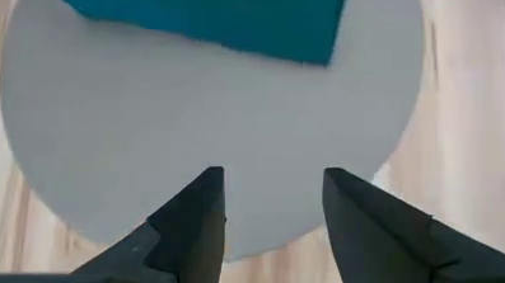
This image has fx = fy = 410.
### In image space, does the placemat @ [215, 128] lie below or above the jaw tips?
Above.

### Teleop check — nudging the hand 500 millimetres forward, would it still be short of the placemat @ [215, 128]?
No.

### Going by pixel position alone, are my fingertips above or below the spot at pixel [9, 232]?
Above.

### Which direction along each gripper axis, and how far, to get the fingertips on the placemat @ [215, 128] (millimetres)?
left by 29, down by 71 and forward by 215

